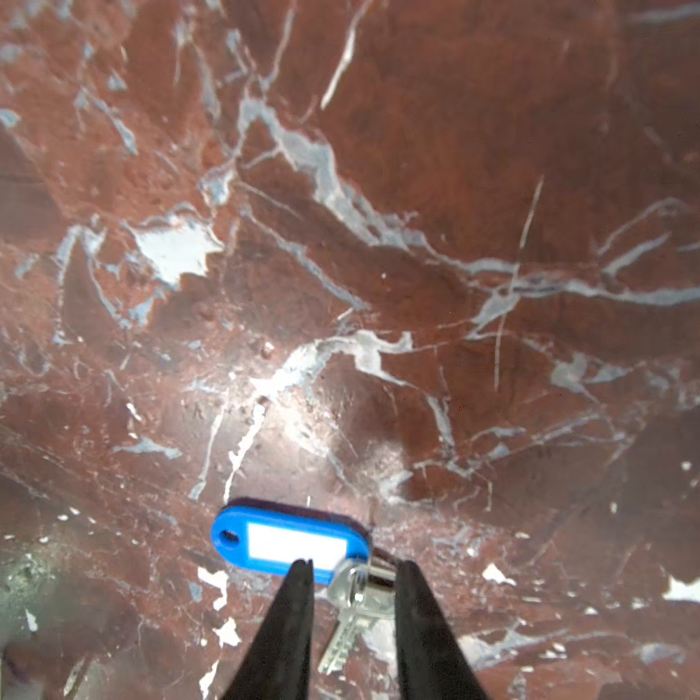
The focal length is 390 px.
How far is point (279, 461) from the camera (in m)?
0.112
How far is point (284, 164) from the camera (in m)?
0.086
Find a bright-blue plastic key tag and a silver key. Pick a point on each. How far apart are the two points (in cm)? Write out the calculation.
Bright-blue plastic key tag: pixel (264, 535), depth ≈ 11.8 cm
Silver key: pixel (361, 589), depth ≈ 11.7 cm
Difference in the image plane ≈ 3.2 cm
Depth difference = 11.8 − 11.7 = 0.1 cm
Total distance = √(difference in the image plane² + depth difference²) = √(3.2² + 0.1²) = 3.2 cm
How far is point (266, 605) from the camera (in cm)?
13.2
